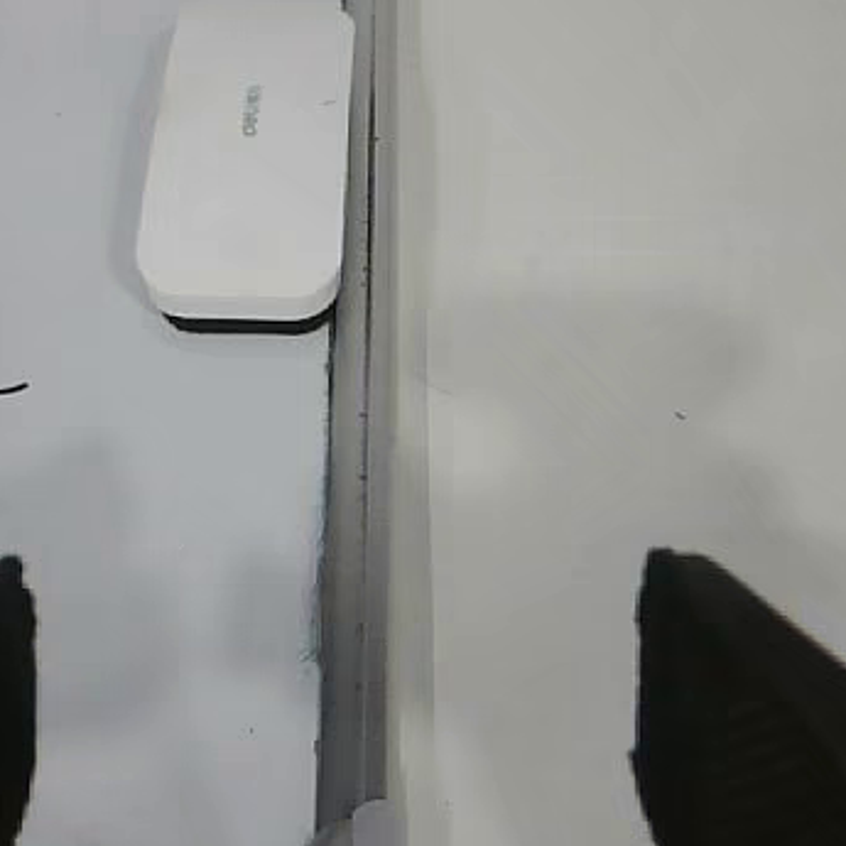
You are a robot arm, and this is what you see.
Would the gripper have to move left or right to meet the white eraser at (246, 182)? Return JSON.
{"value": "left"}
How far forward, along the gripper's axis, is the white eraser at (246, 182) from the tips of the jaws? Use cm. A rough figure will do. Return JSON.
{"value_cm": 26}
